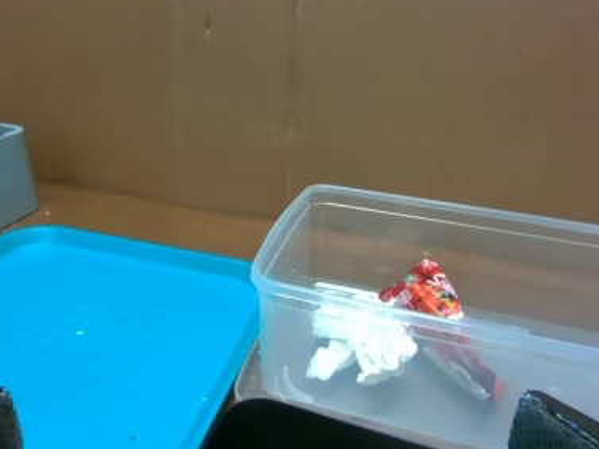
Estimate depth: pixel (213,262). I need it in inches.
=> About 20.1 in from the camera.
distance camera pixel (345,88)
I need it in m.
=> I'd say 0.573 m.
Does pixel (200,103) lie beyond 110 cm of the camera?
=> no
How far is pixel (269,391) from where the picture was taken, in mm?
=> 355 mm.
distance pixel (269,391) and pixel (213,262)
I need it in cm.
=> Roughly 18.5 cm in a straight line.
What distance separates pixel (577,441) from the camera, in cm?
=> Estimated at 7.8 cm.
